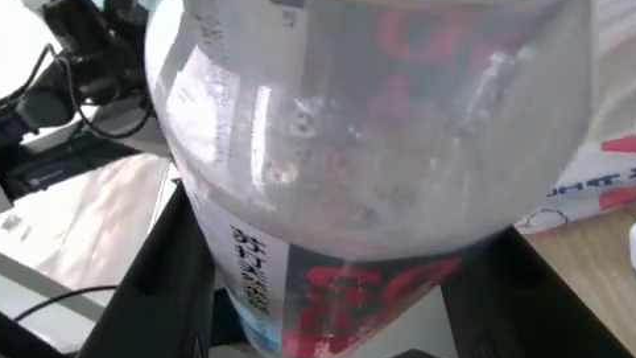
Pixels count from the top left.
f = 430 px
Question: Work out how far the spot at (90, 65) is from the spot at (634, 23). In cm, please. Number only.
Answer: 56.1

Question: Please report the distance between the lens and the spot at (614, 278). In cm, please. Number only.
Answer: 35.4

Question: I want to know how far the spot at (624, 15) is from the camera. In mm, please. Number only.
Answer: 431

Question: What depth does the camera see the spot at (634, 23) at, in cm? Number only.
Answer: 43.2

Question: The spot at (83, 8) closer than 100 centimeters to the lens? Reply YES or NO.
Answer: YES.

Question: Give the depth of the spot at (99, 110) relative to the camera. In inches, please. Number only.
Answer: 20.4

